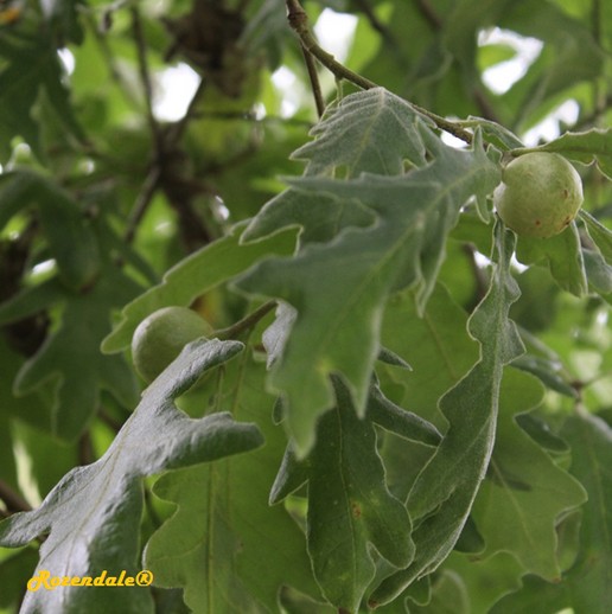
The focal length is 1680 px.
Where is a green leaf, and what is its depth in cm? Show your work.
Location: (465, 435)
Edge pixels: (387, 602), (511, 236)
Size in the image = sqrt((511 - 387)**2 + (602 - 236)**2) = 386 px
Physical size ~ 8.8 cm
Distance = focal length * physical size / size in the image = 1680 * 8.8 / 386 = 38.3 cm
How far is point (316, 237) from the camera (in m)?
0.36
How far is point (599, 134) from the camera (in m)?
0.40
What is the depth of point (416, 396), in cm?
46.5
